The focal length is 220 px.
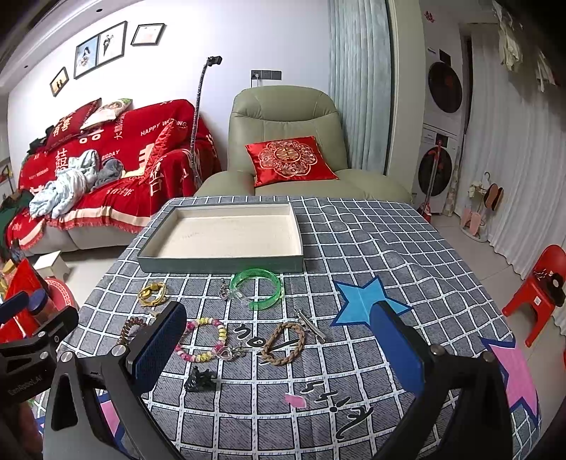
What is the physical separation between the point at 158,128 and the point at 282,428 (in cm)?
177.7

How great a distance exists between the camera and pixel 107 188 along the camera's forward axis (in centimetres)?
102.7

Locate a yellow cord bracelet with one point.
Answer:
(152,293)

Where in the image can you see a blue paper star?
(368, 301)

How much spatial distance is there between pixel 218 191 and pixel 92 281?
3.458 ft

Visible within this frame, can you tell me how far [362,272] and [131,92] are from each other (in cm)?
219.2

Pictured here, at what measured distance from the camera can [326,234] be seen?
449mm

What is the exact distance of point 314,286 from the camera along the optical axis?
324 millimetres

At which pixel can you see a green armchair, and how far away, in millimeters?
[283, 141], 1152 millimeters

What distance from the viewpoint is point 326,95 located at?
1.269 m

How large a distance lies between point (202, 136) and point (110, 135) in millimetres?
819

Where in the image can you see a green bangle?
[256, 285]

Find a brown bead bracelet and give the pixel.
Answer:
[129,325]

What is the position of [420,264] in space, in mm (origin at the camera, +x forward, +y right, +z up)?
(362, 284, -46)

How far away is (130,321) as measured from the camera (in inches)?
9.05

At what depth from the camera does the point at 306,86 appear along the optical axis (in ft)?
4.999

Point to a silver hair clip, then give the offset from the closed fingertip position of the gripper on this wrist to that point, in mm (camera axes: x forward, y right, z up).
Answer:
[310,324], offset (130, 40, -68)

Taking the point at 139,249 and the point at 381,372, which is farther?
the point at 139,249

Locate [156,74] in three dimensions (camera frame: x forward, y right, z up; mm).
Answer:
(1242, -1042, 1441)

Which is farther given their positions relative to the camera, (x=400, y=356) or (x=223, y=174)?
(x=223, y=174)

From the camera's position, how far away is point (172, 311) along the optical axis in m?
0.094

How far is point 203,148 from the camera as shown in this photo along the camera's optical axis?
4.445 ft

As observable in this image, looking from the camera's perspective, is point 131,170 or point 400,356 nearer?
point 400,356
